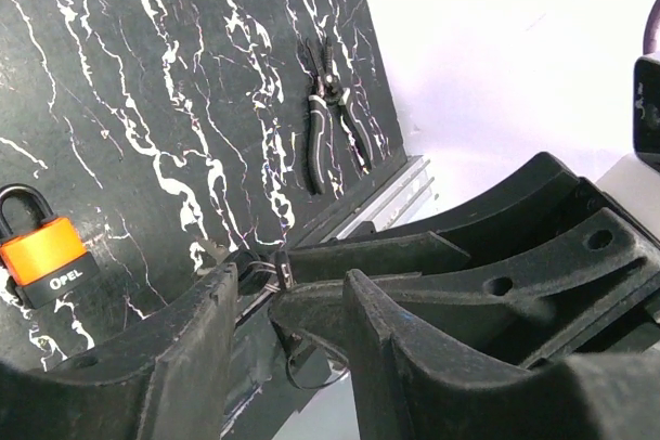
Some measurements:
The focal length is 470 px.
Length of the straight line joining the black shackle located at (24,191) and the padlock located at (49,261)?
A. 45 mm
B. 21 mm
A
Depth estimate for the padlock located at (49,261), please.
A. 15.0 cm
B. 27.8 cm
B
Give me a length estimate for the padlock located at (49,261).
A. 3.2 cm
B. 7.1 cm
B
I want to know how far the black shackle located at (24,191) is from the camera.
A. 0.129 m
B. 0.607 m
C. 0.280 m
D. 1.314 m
C
